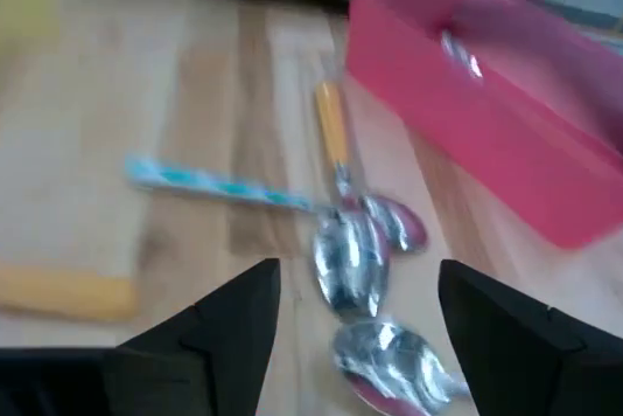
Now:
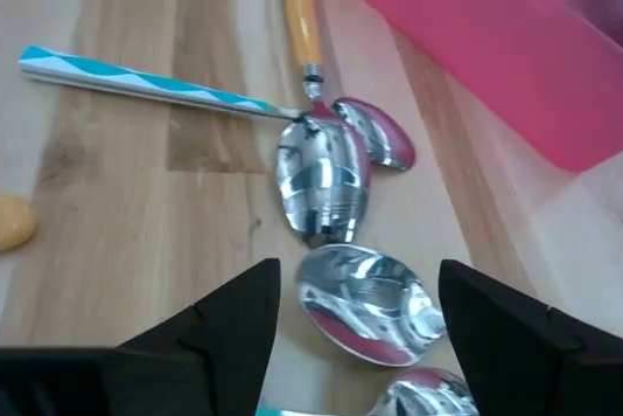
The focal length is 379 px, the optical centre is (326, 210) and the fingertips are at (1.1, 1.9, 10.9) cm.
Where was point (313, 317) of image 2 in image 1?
[348, 381]
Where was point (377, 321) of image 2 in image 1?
[398, 384]
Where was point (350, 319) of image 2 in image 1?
[378, 383]
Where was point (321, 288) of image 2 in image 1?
[354, 357]
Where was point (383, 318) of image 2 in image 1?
[403, 382]
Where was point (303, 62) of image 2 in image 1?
[335, 165]
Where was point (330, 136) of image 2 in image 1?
[357, 226]
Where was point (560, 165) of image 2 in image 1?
[555, 242]
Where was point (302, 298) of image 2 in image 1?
[339, 365]
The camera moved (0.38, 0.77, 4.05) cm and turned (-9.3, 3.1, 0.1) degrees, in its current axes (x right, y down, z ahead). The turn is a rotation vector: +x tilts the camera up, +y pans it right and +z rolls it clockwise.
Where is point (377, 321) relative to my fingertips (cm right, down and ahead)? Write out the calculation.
Match in image 1: (398, 384)
Lens distortion: small
With the camera's turn undone = (398, 384) rotated by (9.3, -3.1, -0.1) degrees = (374, 313)
Parallax in y = 313 − 321 = -8 px, too small to triangulate
Estimated depth ≈ 12.7 cm
Right of the camera = (x − centre x) × depth ÷ focal length = (377 − 326) × 12.7 ÷ 379 = 1.7 cm
Down from the camera = (y − centre y) × depth ÷ focal length = (321 − 210) × 12.7 ÷ 379 = 3.7 cm
From the fingertips = (right, down, depth) − fingertips = (1.7, 3.7, 12.7) − (1.1, 1.9, 10.9) = (0.6, 1.8, 1.8) cm
Between the fingers? no
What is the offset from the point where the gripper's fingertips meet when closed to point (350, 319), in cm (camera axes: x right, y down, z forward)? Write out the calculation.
Match in image 1: (378, 383)
Lens distortion: small
With the camera's turn undone = (378, 383) rotated by (9.3, -3.1, -0.1) degrees = (355, 312)
Parallax in y = 312 − 319 = -7 px, too small to triangulate
Estimated depth ≈ 12.3 cm
Right of the camera = (x − centre x) × depth ÷ focal length = (350 − 326) × 12.3 ÷ 379 = 0.8 cm
Down from the camera = (y − centre y) × depth ÷ focal length = (319 − 210) × 12.3 ÷ 379 = 3.5 cm
From the fingertips = (right, down, depth) − fingertips = (0.8, 3.5, 12.3) − (1.1, 1.9, 10.9) = (-0.3, 1.6, 1.4) cm
Between the fingers? no
